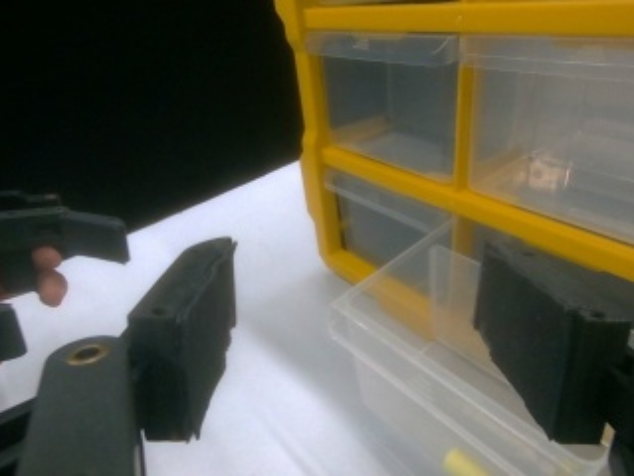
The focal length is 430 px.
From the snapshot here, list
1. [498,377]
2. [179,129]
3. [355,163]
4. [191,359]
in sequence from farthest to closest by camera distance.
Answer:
[179,129] > [355,163] > [498,377] > [191,359]

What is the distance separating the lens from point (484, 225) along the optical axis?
0.238 metres

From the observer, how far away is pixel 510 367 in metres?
0.088

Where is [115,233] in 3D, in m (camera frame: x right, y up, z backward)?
(-0.109, 0.003, -0.233)

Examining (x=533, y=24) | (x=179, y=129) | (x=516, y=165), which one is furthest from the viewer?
(x=179, y=129)

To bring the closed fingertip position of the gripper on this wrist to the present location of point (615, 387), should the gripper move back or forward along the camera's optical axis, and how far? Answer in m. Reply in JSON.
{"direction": "back", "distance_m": 0.044}

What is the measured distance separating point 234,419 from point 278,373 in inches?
1.68

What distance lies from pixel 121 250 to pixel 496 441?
0.667ft

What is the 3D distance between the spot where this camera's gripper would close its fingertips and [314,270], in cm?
28.8

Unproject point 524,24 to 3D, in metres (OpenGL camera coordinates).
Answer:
(0.085, 0.088, -0.176)

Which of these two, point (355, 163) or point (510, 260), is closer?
point (510, 260)

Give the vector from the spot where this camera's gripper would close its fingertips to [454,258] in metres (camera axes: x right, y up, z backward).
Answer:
(0.065, -0.005, -0.119)

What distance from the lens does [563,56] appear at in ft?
0.542

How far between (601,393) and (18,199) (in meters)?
0.282

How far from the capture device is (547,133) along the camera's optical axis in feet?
0.649

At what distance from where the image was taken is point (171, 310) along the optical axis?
0.069 m

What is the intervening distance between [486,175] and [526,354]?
166mm

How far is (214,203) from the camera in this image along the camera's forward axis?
536 millimetres

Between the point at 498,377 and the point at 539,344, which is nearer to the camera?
the point at 539,344

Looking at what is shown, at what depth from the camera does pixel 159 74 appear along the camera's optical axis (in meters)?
0.479

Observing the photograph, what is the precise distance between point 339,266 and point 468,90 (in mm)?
191

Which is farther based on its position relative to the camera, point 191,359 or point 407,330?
point 407,330

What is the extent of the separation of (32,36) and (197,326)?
1.504 feet

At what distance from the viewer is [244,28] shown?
0.519 m

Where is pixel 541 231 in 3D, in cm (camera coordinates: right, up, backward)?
(10.9, 0.3, -20.8)

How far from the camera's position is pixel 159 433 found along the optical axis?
0.072 metres

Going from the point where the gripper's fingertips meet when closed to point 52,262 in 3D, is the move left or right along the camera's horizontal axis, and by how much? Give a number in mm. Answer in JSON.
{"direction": "left", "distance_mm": 163}
